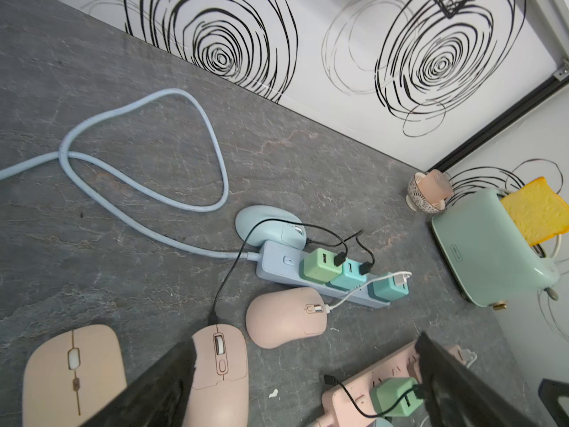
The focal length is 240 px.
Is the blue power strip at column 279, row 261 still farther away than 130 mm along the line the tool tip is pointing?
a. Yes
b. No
a
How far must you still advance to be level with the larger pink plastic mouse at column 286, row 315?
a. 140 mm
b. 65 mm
a
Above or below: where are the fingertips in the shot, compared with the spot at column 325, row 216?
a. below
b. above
a
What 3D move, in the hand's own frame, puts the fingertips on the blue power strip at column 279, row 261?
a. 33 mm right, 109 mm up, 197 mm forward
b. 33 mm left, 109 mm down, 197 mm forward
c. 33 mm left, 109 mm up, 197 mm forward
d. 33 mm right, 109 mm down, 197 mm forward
b
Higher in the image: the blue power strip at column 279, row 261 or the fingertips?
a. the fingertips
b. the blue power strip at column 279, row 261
b
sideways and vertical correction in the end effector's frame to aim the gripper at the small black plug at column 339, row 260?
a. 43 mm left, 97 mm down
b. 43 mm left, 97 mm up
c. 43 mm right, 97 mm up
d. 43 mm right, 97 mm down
d
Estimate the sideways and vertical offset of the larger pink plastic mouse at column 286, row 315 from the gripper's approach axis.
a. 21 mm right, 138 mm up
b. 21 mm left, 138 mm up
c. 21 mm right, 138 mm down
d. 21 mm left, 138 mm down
d
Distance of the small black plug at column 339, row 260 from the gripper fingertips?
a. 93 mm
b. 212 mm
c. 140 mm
b
